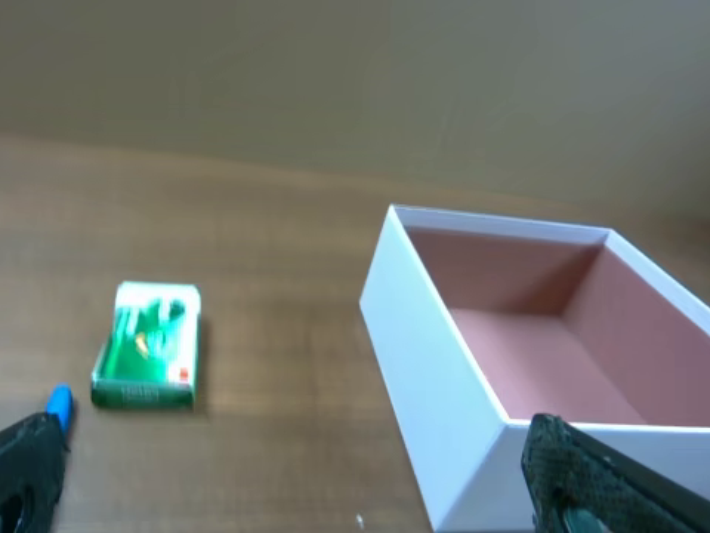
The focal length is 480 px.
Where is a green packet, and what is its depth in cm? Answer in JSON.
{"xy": [145, 364], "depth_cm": 27.7}
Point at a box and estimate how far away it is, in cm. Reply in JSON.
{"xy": [530, 320], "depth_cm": 41.8}
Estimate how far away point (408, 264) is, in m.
0.307
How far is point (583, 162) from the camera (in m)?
0.643
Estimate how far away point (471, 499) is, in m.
0.229
